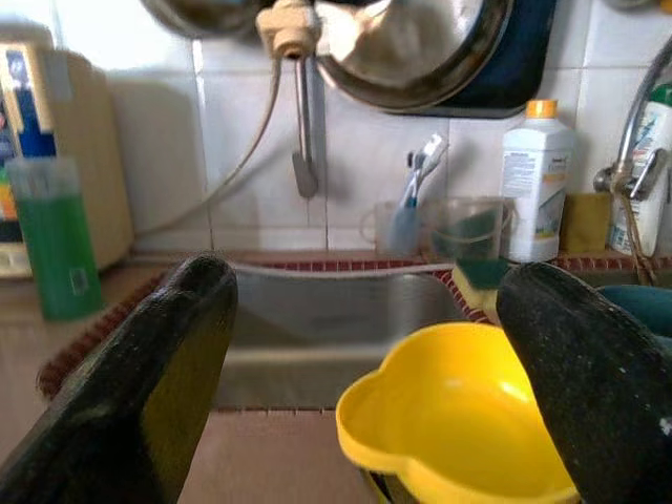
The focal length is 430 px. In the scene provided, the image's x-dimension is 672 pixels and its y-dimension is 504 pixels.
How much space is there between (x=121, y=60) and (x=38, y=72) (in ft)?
0.603

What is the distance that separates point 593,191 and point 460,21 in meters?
0.351

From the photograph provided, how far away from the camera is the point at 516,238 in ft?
1.982

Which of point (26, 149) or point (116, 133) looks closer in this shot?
point (26, 149)

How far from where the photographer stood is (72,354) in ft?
1.303

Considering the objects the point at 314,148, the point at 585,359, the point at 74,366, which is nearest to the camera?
the point at 585,359

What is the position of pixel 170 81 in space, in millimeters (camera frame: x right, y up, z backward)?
(-249, 248, -629)

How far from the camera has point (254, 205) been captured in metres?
0.678

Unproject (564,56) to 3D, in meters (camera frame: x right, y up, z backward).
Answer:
(0.334, 0.282, -0.621)

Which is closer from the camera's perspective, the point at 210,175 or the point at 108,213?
the point at 108,213

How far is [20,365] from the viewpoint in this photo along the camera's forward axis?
0.373 metres

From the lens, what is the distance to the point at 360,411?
0.221 metres

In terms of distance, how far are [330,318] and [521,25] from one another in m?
0.480

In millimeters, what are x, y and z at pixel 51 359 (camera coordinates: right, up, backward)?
(-259, -102, -383)

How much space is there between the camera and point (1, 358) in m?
0.385

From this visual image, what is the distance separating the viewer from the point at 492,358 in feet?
0.842

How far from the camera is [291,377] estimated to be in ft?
2.023

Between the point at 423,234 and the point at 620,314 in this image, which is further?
the point at 423,234

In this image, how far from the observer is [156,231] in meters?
0.687

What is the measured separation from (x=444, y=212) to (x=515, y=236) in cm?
11.5

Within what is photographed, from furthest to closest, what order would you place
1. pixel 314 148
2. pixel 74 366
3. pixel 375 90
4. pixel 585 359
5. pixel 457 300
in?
pixel 314 148 > pixel 375 90 > pixel 457 300 > pixel 74 366 > pixel 585 359

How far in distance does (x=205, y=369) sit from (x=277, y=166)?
0.602 m

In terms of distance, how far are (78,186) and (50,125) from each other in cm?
9.1
